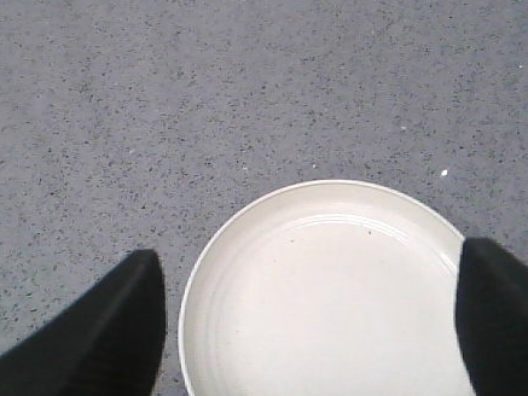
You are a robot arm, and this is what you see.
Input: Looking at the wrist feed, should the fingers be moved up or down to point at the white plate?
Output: Down
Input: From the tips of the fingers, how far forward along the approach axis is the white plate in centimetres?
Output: 19.7 centimetres
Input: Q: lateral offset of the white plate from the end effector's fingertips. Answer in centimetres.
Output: 0.8 centimetres right
